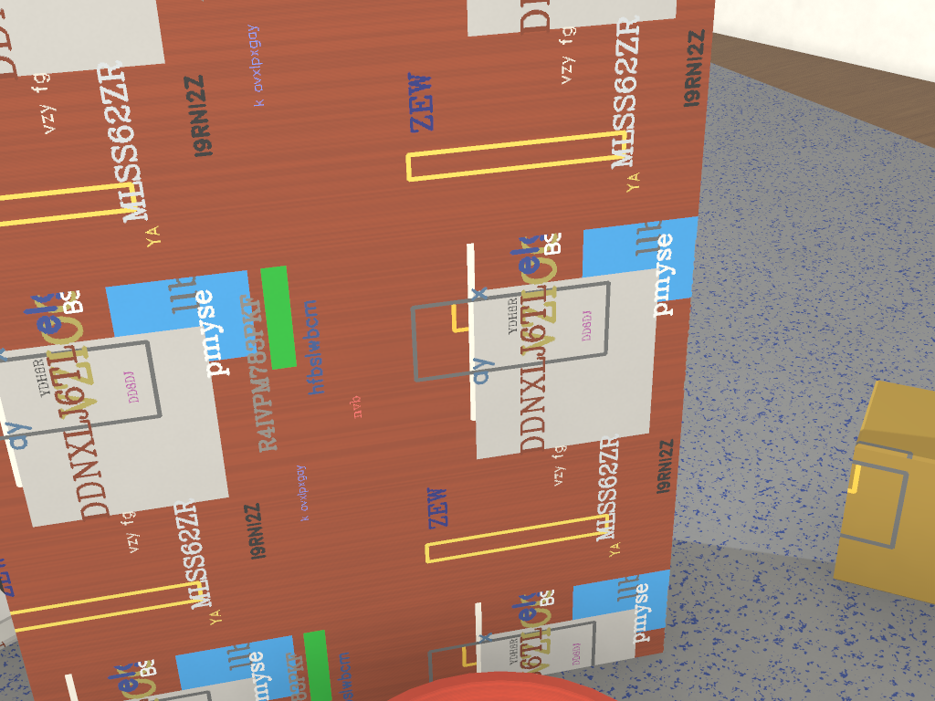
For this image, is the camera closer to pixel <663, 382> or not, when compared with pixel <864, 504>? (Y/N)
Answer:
Y
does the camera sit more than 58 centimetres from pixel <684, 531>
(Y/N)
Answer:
N
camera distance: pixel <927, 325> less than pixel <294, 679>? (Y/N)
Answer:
N
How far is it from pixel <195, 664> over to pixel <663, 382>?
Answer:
approx 13.0 centimetres
